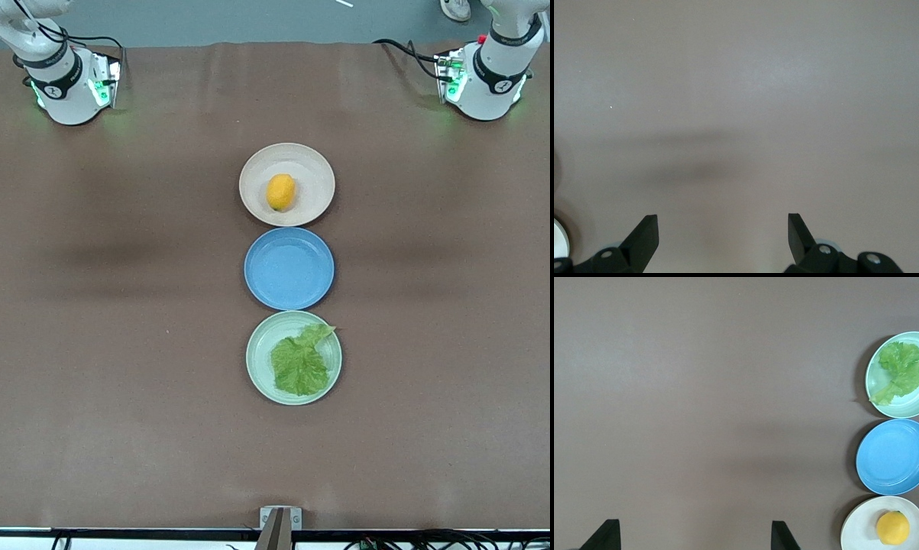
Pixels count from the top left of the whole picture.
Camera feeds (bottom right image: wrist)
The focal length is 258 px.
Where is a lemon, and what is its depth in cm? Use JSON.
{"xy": [892, 528], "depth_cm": 64.3}
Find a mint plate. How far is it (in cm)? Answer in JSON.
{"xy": [896, 408], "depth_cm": 62.5}
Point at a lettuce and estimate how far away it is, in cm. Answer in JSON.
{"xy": [901, 369], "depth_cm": 60.3}
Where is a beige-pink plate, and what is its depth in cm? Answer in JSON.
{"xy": [862, 541], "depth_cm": 69.5}
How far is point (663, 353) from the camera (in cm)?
59.1
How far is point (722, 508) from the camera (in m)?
0.67
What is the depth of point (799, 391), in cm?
61.9
